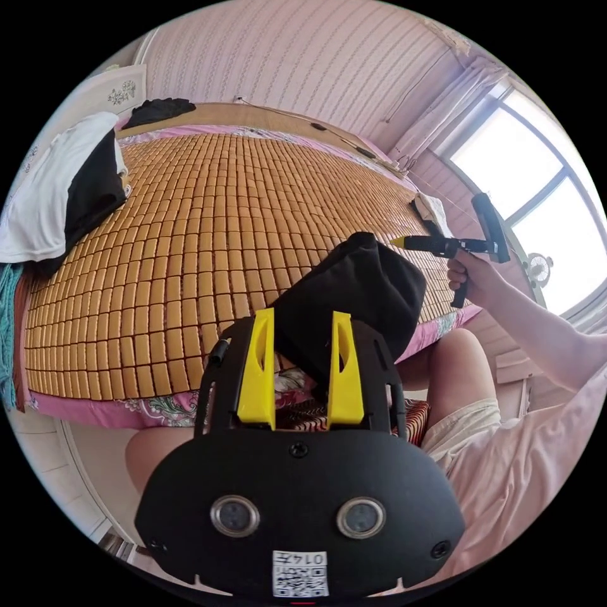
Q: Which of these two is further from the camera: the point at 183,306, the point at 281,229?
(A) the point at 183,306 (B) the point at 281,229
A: (B) the point at 281,229
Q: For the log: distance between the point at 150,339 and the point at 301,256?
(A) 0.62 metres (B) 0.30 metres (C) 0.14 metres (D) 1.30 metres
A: (B) 0.30 metres
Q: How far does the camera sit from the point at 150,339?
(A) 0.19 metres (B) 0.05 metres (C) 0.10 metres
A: (A) 0.19 metres
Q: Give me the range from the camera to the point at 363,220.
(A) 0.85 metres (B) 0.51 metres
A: (B) 0.51 metres
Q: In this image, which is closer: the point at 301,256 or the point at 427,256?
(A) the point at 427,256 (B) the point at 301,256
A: (B) the point at 301,256
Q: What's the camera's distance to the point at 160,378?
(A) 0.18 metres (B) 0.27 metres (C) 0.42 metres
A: (A) 0.18 metres
